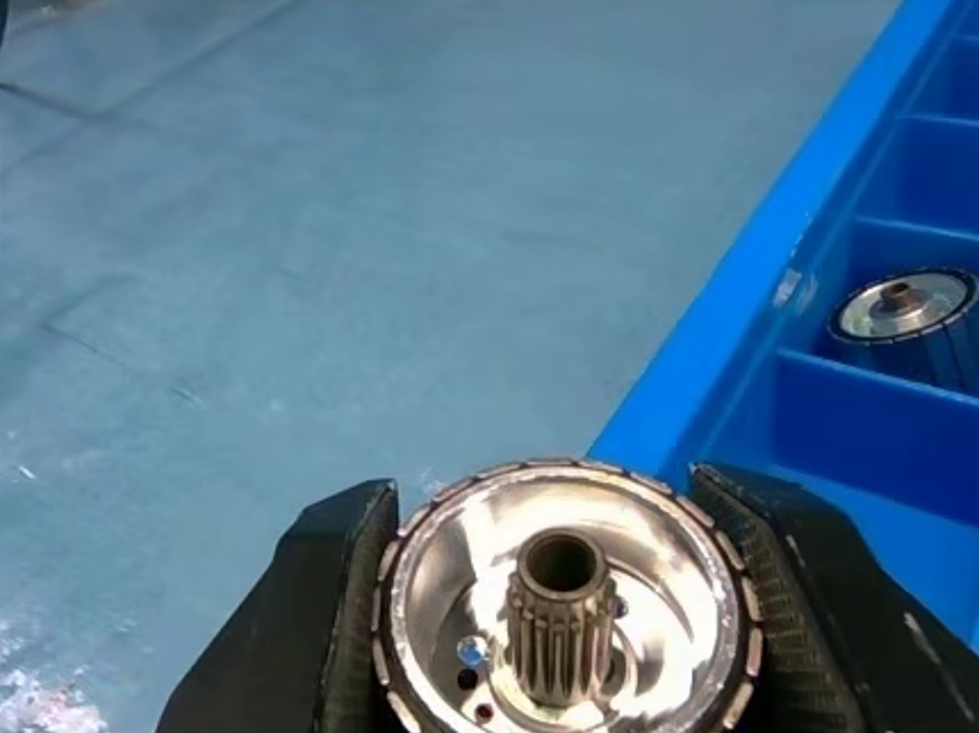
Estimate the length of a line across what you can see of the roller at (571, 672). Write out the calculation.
True span ≈ 3.3 cm
Edge pixels: (376, 672), (757, 672)
Span in pixels = 757 - 376 = 381 px
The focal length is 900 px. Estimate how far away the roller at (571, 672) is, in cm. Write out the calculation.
Depth = focal length * true span / span in pixels = 900 * 3.3 / 381 = 7.8 cm
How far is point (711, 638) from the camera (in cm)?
7.9
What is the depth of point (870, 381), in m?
0.191
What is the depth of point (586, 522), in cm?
8.9
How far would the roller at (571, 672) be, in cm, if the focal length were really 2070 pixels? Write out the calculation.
Depth = focal length * true span / span in pixels = 2070 * 3.3 / 381 = 17.9 cm
